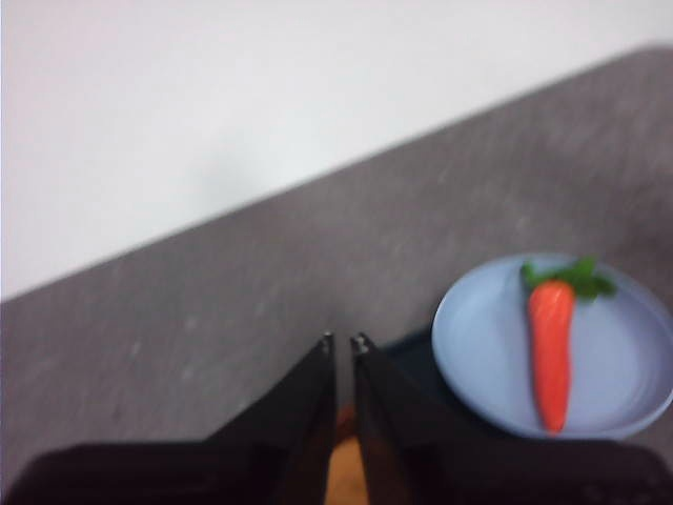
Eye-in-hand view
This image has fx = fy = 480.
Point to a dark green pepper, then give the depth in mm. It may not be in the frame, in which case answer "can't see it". can't see it
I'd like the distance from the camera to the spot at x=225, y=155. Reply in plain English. Approximately 677 millimetres.
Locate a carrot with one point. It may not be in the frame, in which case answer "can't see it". x=549, y=352
